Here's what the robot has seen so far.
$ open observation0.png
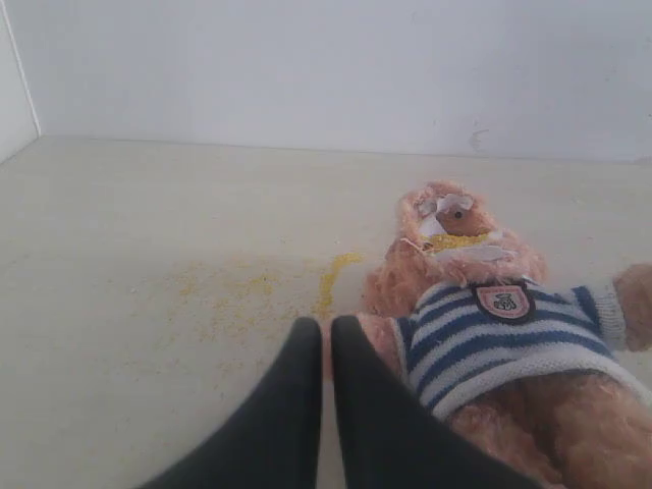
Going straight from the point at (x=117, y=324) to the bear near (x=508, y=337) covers two hundred eighty-two millimetres.
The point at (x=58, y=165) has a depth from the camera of six hundred nineteen millimetres.
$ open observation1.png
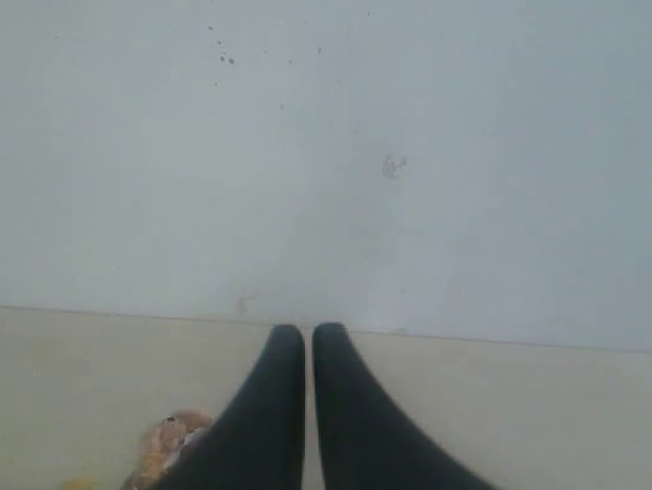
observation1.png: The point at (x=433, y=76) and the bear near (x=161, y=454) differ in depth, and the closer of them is the bear near (x=161, y=454).
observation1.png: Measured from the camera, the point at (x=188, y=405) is six hundred eleven millimetres away.
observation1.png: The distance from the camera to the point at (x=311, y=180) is six hundred seventy-four millimetres.
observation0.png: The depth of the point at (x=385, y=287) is three hundred seventy-nine millimetres.
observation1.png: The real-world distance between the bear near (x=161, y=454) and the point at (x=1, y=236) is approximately three hundred thirty-nine millimetres.
